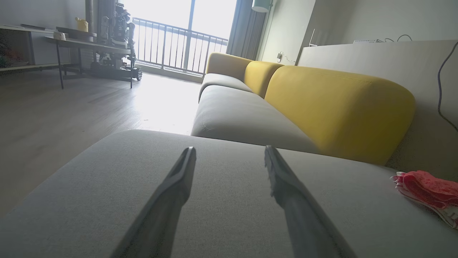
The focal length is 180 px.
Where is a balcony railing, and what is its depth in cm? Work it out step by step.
Position in the image: (174, 47)
Edge pixels: (171, 68), (180, 28)
Size in pixels = sqrt((180 - 171)**2 + (68 - 28)**2) = 41 px
Actual size ~ 76.7 cm
Depth = focal length * actual size / size in pixels = 180 * 76.7 / 41 = 336.7 cm
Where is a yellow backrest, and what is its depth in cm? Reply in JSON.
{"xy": [350, 109], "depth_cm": 70.7}
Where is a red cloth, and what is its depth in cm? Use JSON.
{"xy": [417, 178], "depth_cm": 40.7}
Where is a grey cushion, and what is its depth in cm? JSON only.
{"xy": [237, 117], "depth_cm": 82.0}
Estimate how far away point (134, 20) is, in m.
3.135
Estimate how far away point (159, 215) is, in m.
0.067
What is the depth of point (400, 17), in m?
1.035
